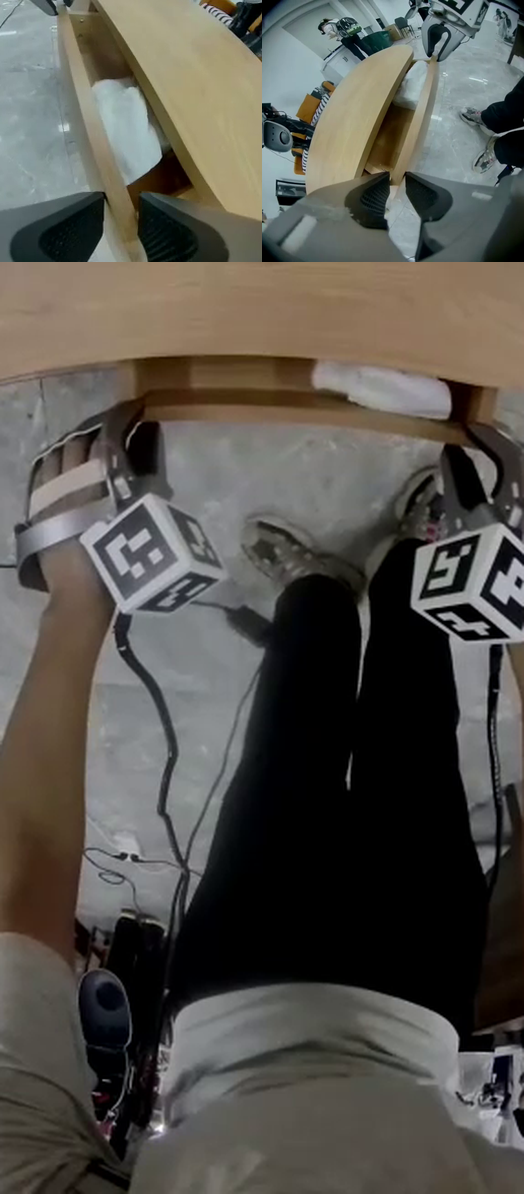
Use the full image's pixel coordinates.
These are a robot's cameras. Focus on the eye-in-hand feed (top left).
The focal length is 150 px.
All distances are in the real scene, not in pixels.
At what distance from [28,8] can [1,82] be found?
0.831 meters

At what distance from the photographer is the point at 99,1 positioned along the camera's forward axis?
19.7 centimetres

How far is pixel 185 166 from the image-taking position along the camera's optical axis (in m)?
0.117

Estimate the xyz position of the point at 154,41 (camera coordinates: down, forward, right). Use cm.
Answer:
(-11.5, 17.8, 3.2)

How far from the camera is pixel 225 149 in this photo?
127 millimetres

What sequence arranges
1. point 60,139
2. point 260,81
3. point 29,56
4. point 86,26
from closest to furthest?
point 86,26 < point 260,81 < point 60,139 < point 29,56

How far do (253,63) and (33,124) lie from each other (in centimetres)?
72.3

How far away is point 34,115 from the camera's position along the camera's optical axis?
52.8 centimetres

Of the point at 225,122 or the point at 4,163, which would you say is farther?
the point at 4,163

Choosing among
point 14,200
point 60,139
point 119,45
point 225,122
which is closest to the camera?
point 225,122

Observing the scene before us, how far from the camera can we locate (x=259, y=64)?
344mm

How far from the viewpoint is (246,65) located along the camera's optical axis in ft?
0.904

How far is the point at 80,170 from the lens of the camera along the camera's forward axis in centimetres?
50.3

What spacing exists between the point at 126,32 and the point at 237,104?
16.7 cm

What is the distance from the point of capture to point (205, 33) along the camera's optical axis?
0.902 ft

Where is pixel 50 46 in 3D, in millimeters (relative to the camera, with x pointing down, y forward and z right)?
(-469, 713, -450)

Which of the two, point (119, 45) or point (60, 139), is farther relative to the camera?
point (60, 139)

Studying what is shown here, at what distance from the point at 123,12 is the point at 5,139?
21.63 inches

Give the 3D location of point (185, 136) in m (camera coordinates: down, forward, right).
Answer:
(0.005, 0.118, 0.043)

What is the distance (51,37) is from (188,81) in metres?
0.950

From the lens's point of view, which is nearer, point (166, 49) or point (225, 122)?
point (225, 122)

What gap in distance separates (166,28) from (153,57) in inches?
4.38

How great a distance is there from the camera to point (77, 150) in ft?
1.734
